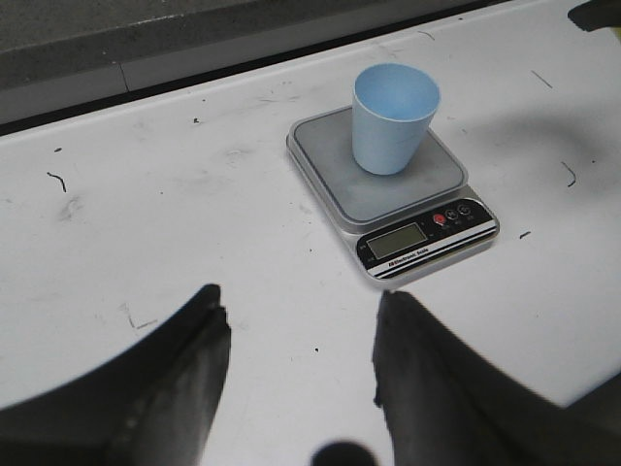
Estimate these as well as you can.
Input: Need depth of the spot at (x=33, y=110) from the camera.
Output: 52.3 centimetres
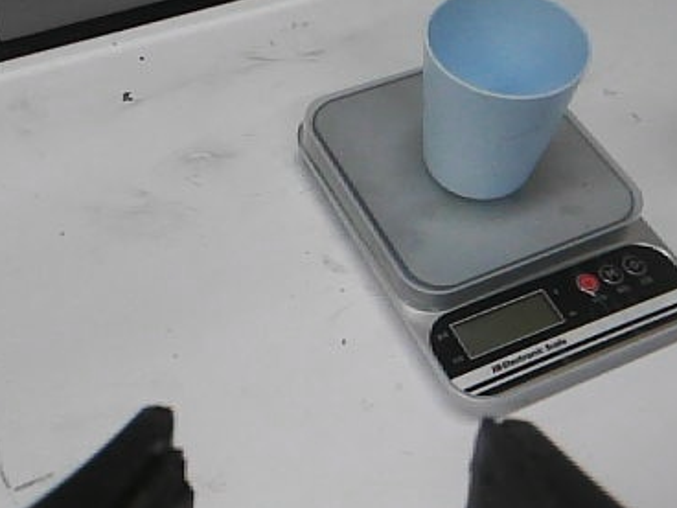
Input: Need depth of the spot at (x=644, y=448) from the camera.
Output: 42.0 centimetres
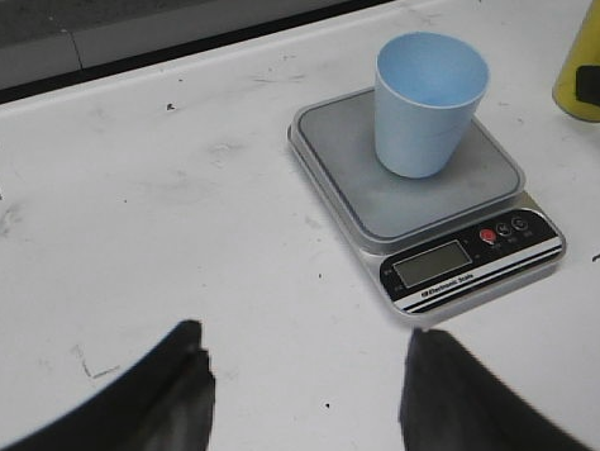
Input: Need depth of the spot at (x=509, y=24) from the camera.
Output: 64.1 centimetres
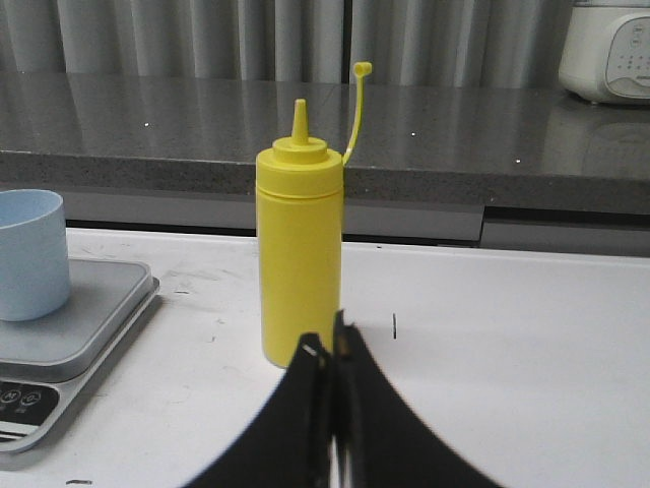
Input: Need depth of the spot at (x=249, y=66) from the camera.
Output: 114.4 centimetres
